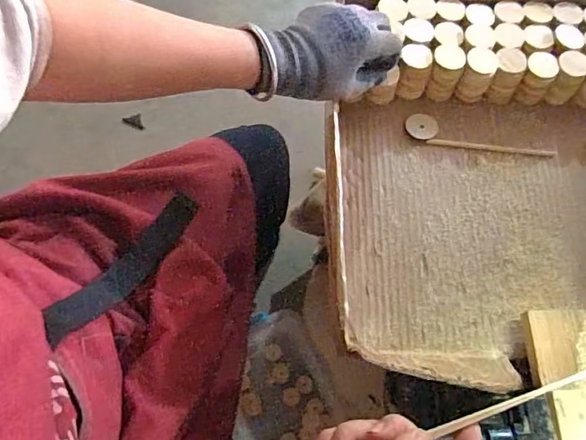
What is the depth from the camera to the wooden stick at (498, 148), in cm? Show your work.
Edges: (424, 142), (556, 155)
Real size parallel to the image plane ≈ 15.3 cm
Size in pixels = √((556 − 424)² + (155 − 142)²) = 133 px
Focal length ≈ 500 px
Depth = focal length × real size / size in pixels = 500 × 15.3 / 133 = 57.5 cm
